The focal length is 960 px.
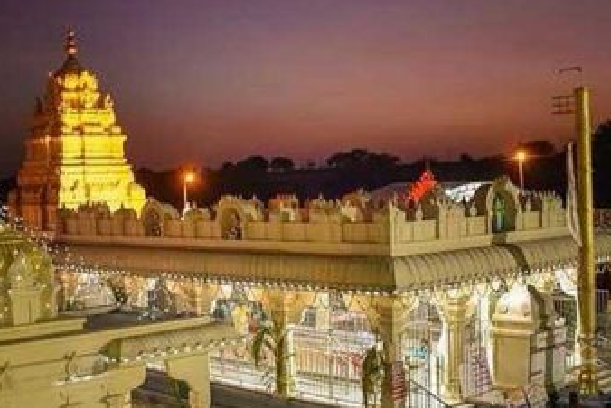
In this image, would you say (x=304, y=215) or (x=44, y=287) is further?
(x=304, y=215)

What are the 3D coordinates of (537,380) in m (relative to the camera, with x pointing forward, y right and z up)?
(20.66, 4.92, -3.75)

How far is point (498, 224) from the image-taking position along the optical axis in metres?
21.3

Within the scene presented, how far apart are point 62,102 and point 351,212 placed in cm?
1524

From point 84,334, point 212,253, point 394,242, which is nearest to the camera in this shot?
point 84,334

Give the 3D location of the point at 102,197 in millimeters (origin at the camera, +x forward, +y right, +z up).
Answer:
(31492, -6771, 204)

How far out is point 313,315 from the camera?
80.5 ft

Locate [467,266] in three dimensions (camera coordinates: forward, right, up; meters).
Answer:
(19.32, 3.21, -1.25)

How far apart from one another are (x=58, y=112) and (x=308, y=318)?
12034mm

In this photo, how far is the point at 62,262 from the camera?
86.5 ft

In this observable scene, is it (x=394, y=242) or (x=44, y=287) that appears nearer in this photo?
(x=44, y=287)

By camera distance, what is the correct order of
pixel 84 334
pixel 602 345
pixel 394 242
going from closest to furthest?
1. pixel 84 334
2. pixel 394 242
3. pixel 602 345

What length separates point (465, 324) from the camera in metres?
20.3

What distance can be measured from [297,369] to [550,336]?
556cm

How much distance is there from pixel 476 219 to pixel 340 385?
458 cm

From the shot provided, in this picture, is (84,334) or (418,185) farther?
(418,185)

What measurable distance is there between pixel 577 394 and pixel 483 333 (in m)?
3.23

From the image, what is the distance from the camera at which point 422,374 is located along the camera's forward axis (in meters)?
21.0

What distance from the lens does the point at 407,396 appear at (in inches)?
728

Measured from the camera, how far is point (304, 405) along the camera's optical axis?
63.6 feet

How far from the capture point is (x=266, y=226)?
20.7m

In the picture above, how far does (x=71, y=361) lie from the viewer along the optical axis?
12944 mm

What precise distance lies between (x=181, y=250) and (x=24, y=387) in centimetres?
1019
